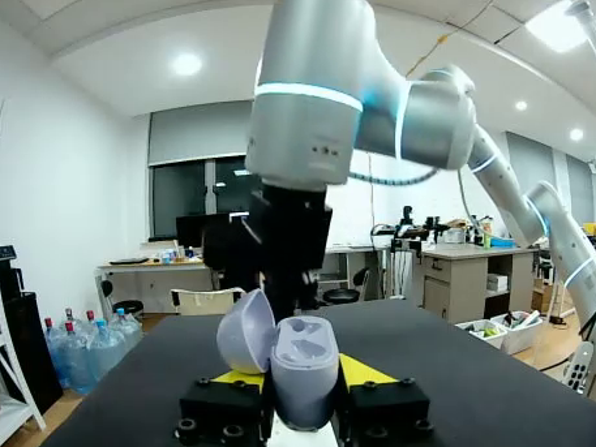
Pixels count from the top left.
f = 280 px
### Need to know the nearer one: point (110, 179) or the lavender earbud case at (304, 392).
lavender earbud case at (304, 392)

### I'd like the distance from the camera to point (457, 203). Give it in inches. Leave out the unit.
115.1

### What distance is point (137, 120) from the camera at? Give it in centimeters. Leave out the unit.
279.3

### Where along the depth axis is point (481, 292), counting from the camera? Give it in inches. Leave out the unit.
63.4

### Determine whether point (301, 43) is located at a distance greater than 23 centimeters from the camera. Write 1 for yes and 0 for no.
0

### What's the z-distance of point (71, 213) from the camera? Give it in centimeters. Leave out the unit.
176.5

